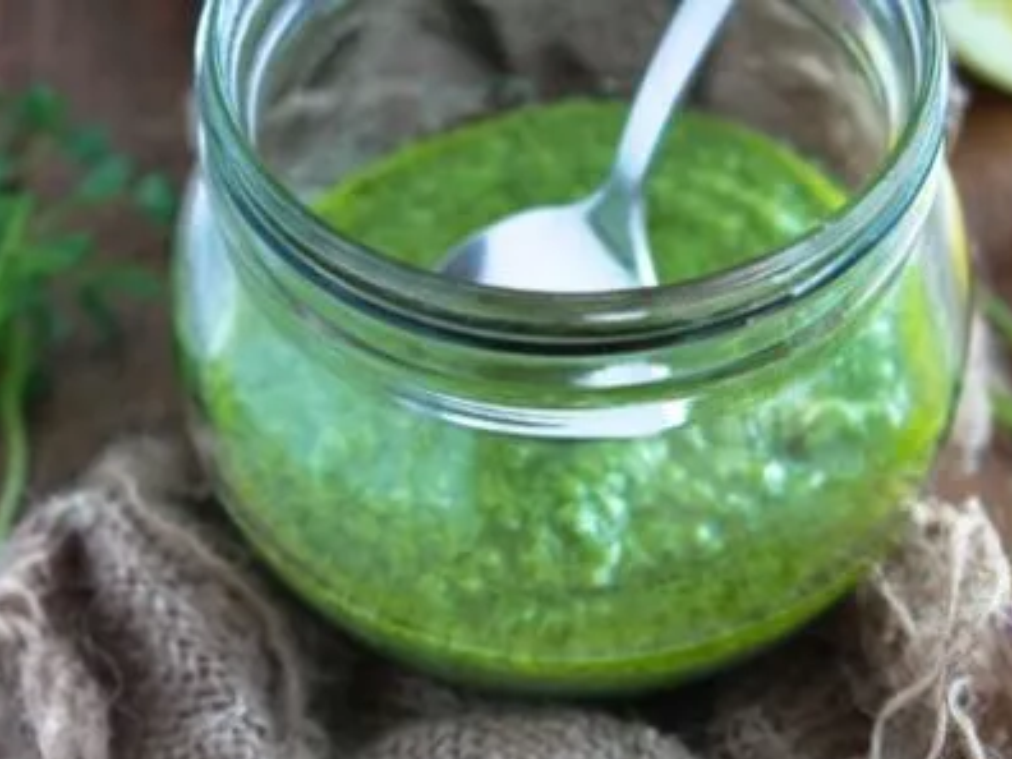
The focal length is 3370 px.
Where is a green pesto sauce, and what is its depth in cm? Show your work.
Position in the image: (591, 502)
Opposite edges: (223, 476), (949, 399)
Apparent span = sqrt((949 - 223)^2 + (476 - 399)^2) = 730 px
Actual span ≈ 8.5 cm
Depth = focal length * actual span / apparent span = 3370 * 8.5 / 730 = 39.2 cm
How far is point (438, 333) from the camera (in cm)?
36.6
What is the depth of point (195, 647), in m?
0.405
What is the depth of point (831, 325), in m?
0.379
